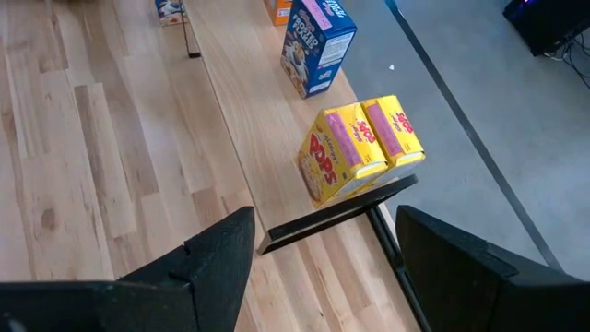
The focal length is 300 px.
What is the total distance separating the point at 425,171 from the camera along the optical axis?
164.3 centimetres

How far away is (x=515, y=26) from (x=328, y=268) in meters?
2.744

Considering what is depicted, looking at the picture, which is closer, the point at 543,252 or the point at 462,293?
the point at 462,293

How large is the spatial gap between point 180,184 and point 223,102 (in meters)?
0.177

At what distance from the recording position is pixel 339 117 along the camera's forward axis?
0.280 meters

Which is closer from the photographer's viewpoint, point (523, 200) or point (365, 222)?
point (365, 222)

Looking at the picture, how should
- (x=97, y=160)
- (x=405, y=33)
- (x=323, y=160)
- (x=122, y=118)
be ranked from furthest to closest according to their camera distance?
1. (x=405, y=33)
2. (x=122, y=118)
3. (x=97, y=160)
4. (x=323, y=160)

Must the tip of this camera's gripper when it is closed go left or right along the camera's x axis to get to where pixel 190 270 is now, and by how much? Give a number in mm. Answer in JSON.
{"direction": "left", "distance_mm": 34}

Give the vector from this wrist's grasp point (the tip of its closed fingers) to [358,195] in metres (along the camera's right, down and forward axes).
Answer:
(0.059, 0.018, 0.260)

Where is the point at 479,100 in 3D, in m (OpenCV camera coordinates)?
(1.168, -0.426, 1.942)

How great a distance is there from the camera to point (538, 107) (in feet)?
6.701

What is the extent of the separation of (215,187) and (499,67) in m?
2.353

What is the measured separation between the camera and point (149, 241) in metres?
0.453

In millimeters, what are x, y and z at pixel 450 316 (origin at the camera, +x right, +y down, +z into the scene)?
(37, 38, 74)

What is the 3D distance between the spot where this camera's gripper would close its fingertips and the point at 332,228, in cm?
42.5

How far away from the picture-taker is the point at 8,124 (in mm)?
469

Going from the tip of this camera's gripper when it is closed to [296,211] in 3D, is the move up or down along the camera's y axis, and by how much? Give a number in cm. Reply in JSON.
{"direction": "down", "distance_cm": 3.7}

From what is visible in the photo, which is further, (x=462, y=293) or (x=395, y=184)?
(x=395, y=184)

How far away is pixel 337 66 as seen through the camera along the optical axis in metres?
0.389

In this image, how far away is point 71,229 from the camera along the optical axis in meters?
0.435

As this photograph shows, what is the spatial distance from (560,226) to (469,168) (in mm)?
611

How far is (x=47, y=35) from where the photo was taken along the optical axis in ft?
1.767

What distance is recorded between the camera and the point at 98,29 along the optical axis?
56.6 centimetres

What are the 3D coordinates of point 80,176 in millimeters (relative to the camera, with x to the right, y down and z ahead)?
(-346, 16, 465)

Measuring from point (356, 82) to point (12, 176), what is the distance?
1.618m

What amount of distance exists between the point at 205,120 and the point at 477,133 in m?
1.806

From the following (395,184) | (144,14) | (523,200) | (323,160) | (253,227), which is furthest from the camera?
(523,200)
